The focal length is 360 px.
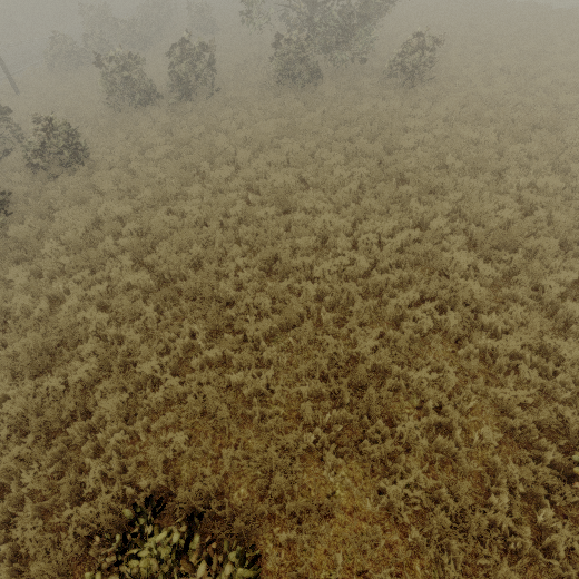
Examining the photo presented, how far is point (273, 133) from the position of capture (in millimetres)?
14400

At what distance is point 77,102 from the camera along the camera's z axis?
20351mm

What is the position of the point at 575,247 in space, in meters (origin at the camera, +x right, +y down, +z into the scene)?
(6.70, -0.99, 8.36)

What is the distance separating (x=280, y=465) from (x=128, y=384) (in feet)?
11.0

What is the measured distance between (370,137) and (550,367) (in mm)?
10570

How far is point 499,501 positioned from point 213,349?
5276 millimetres

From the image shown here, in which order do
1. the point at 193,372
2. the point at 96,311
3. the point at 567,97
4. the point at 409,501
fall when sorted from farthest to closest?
the point at 567,97, the point at 96,311, the point at 193,372, the point at 409,501

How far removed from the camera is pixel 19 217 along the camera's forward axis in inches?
451

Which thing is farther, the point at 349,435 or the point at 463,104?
the point at 463,104

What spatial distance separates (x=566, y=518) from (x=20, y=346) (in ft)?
32.2

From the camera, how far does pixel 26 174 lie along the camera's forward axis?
13.6m

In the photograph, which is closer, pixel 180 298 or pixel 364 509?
pixel 364 509

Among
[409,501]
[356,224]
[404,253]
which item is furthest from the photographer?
[356,224]

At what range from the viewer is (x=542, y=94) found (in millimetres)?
15011

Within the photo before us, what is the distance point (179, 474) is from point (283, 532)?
1973 mm

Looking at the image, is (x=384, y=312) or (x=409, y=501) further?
(x=384, y=312)

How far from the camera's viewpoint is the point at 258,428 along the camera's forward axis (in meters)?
6.16

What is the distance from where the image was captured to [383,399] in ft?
20.6

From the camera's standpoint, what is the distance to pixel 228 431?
6330 millimetres

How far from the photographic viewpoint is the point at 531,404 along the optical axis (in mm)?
6187

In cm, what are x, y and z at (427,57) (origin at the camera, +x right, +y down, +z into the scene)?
(649, -1099, 1652)
